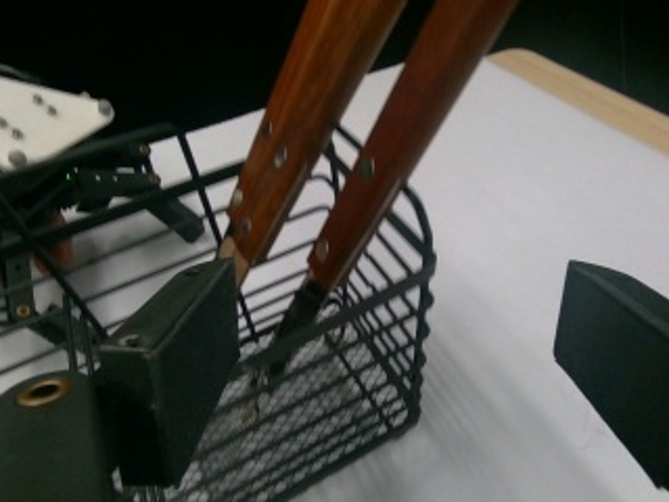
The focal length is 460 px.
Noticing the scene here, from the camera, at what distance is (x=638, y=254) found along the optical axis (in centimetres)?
28.5

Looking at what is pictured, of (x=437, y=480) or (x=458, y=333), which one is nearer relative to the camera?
(x=437, y=480)

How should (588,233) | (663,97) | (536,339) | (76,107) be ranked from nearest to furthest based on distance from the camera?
(76,107), (536,339), (588,233), (663,97)

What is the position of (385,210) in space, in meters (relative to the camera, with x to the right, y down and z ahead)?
(0.013, -0.011, 0.118)

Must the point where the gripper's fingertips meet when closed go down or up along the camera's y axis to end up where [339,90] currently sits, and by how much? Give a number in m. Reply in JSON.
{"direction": "up", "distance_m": 0.054}

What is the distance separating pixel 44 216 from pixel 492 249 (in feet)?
0.889

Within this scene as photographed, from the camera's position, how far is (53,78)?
0.830 m

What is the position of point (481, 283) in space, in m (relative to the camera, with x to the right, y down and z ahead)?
(0.092, 0.020, 0.281)

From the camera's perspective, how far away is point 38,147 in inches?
8.20

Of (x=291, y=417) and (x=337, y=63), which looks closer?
(x=337, y=63)

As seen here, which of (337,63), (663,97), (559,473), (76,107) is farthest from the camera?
(663,97)

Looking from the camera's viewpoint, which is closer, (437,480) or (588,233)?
(437,480)

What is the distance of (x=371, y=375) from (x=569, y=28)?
1421mm

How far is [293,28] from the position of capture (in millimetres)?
968

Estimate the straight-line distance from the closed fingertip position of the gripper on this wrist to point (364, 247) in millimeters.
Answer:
17

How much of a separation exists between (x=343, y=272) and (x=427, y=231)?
0.026 metres

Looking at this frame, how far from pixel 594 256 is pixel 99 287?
32.6 cm

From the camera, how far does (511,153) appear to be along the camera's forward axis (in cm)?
37.0

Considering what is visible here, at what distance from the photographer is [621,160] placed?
1.154 feet

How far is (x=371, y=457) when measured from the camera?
0.706 ft

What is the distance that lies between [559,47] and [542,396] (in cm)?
142.6

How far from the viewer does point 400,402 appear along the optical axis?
0.230m

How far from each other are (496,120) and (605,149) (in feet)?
0.307

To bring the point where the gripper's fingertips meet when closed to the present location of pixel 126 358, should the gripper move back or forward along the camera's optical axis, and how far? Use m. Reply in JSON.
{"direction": "back", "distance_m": 0.049}

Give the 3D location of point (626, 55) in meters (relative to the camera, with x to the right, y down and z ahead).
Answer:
(0.844, -0.566, 1.271)

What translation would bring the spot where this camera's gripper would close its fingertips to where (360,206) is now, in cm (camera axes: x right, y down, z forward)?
(-0.7, -1.8, 0.5)

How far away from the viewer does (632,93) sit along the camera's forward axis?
1.316m
